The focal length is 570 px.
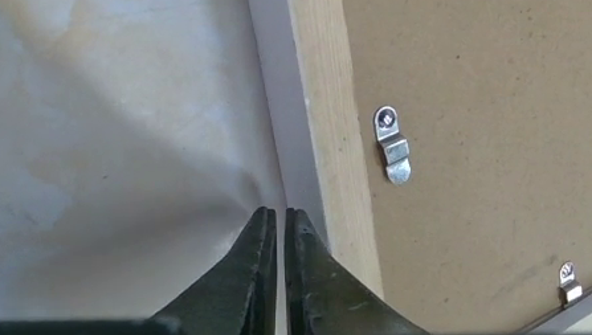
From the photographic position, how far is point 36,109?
0.416ft

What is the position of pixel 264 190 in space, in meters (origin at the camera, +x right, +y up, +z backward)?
(-0.009, -0.006, -0.160)

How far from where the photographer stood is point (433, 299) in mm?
192

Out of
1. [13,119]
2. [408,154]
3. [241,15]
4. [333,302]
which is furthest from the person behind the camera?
[408,154]

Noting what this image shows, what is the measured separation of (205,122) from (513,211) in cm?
11.6

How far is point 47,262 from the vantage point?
0.136 metres

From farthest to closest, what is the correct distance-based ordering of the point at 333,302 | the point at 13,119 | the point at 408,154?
the point at 408,154 → the point at 13,119 → the point at 333,302

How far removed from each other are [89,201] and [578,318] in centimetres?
18.9

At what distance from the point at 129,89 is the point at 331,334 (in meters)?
0.086

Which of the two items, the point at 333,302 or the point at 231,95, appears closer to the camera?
the point at 333,302

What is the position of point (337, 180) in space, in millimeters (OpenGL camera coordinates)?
(11, -3, -154)

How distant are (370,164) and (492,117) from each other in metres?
0.049

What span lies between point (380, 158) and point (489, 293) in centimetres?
7.4

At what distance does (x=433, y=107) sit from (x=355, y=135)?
3.4cm

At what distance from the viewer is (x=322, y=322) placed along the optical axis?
0.079 metres

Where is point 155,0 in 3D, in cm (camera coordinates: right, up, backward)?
(-3.4, 4.0, -13.4)

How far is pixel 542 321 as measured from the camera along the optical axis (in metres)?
0.224

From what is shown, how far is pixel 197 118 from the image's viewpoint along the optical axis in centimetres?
14.6

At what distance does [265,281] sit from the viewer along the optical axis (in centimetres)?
9.7

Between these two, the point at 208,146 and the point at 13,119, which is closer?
the point at 13,119

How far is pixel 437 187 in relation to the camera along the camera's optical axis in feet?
0.596

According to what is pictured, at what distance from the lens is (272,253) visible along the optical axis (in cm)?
11.7

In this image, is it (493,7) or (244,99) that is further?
(493,7)
